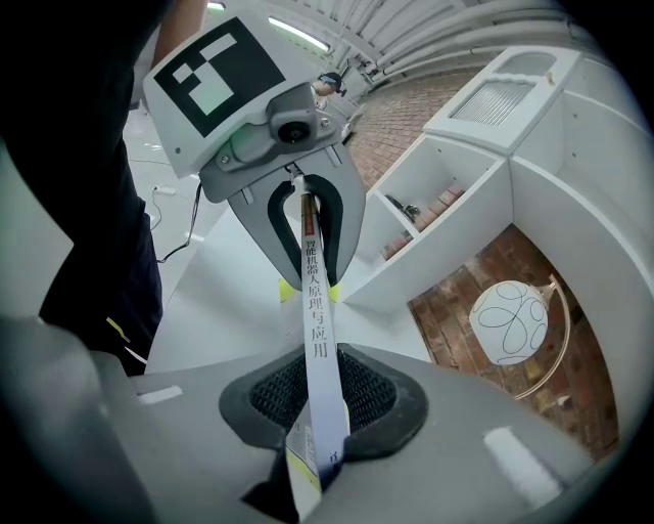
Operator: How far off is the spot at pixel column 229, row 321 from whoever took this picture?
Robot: It's about 22.0 centimetres away.
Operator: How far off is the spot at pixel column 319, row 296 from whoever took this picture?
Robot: It's about 10.4 centimetres away.
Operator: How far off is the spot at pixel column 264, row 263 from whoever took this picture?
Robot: It's about 34.0 centimetres away.
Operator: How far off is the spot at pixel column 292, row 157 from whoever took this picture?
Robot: It's about 9.1 centimetres away.
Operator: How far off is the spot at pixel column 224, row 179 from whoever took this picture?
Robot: It's about 8.8 centimetres away.
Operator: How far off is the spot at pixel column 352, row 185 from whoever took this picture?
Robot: It's about 10.5 centimetres away.
